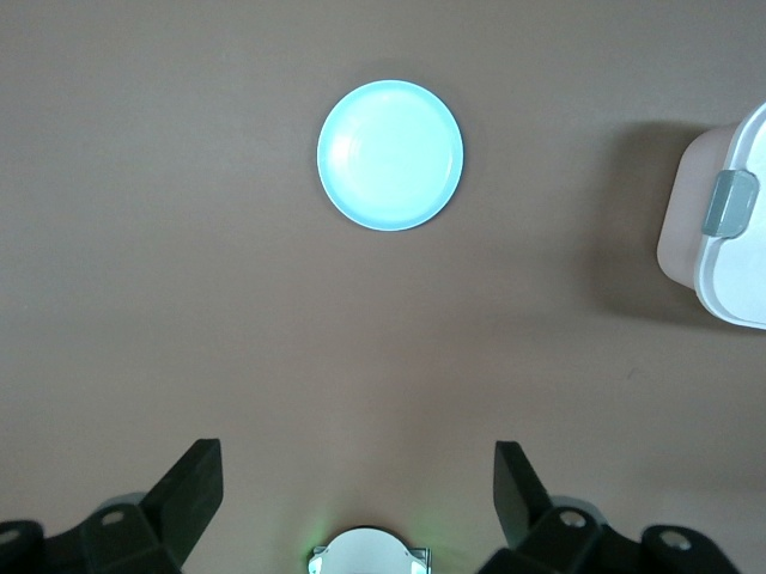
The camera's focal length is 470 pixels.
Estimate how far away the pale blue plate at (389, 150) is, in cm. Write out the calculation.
Actual span ≈ 18.4 cm
Opposite edges: (390, 80), (390, 230)
Span in the image = 230 − 80 = 150 px
Distance = focal length × actual span / span in the image = 470 × 18.4 / 150 = 57.7 cm
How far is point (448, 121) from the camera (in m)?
0.579
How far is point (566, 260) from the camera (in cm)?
62.6
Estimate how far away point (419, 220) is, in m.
0.608
